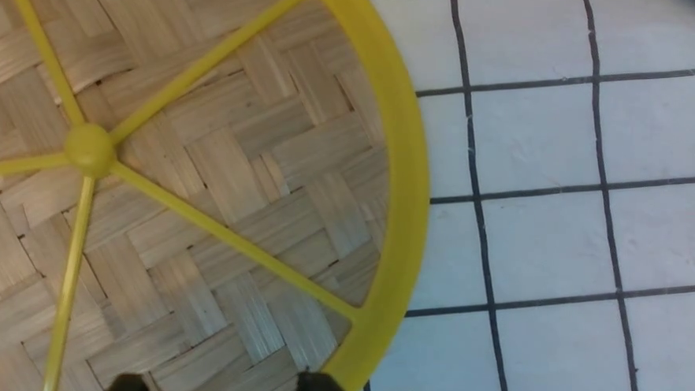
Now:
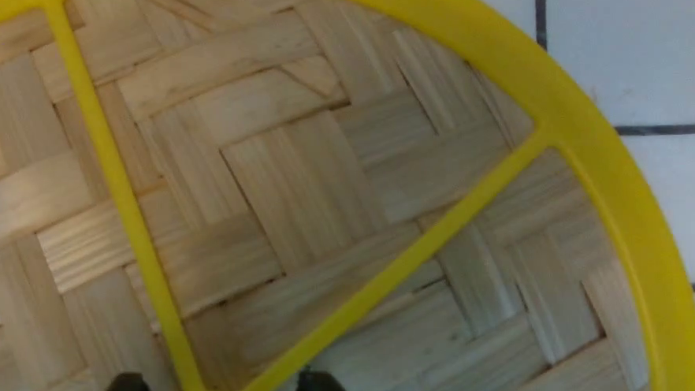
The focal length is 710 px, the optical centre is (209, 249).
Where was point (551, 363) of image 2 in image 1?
[316, 124]
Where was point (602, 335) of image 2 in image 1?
[351, 109]
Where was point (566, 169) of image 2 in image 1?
[324, 7]
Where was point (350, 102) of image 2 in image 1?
out of view
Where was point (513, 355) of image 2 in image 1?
[289, 117]
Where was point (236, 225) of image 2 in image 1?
[106, 37]
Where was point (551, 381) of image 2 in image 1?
[316, 134]
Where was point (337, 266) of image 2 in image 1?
[172, 61]
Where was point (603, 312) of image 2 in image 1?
[351, 96]
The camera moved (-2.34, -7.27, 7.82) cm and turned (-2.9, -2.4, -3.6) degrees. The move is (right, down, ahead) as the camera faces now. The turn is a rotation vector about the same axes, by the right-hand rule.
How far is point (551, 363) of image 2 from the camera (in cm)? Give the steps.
Same point in image 1: (316, 124)
Lens distortion: small
Without the rotation = (316, 124) rotated by (2.9, 2.4, 3.6) degrees = (357, 94)
Parallax in y = 94 - 363 = -269 px
Pixels from centre = 94 - 249 = -155 px
Depth = (focal length · move down - pixels from centre · move ahead) / parallax = (710 · (-7.27) - (-155) · 7.82) / (-269) = (-5161.7 - (-1212.1)) / (-269) = -3949.6 / (-269) = 14.7 cm
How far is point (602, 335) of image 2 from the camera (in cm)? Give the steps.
Same point in image 1: (351, 109)
Lens distortion: small
Without the rotation = (351, 109) rotated by (2.9, 2.4, 3.6) degrees = (394, 80)
Parallax in y = 80 - 335 = -255 px
Pixels from centre = 80 - 249 = -169 px
Depth = (focal length · move down - pixels from centre · move ahead) / parallax = (710 · (-7.27) - (-169) · 7.82) / (-255) = (-5161.7 - (-1321.58)) / (-255) = -3840.12 / (-255) = 15.1 cm
